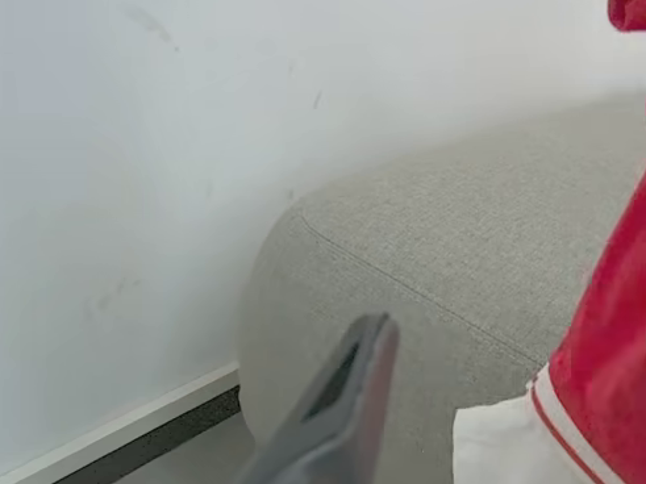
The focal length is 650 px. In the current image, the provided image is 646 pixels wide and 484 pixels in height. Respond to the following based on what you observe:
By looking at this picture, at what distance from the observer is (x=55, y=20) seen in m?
0.513

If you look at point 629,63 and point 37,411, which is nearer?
point 37,411

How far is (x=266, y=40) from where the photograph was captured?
24.70 inches

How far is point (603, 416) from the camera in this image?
0.248m

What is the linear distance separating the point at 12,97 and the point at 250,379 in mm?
274

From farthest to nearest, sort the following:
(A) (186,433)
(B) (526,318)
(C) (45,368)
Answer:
(A) (186,433) > (C) (45,368) > (B) (526,318)

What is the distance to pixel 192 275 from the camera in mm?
680

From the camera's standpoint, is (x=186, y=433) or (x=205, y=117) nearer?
(x=205, y=117)

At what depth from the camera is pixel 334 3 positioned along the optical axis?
65.8 centimetres

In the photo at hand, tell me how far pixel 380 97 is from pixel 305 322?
33.7 centimetres

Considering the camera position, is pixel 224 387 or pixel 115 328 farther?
pixel 224 387

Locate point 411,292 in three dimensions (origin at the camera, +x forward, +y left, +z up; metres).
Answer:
(0.457, -0.061, -0.035)

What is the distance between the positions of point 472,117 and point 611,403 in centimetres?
69.6

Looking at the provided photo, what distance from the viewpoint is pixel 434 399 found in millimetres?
426

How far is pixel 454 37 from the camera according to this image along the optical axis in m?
0.793

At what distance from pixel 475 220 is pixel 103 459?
0.438 meters

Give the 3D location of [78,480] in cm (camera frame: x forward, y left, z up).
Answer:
(67.6, 22.5, -22.7)

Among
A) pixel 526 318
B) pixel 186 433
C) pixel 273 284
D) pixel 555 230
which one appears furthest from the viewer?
pixel 186 433

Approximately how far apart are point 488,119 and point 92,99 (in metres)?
0.541

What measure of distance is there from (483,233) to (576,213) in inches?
3.29

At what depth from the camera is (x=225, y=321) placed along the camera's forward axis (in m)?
0.732

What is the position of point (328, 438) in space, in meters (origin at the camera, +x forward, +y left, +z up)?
(0.082, -0.001, -0.024)

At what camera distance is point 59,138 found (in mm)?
547
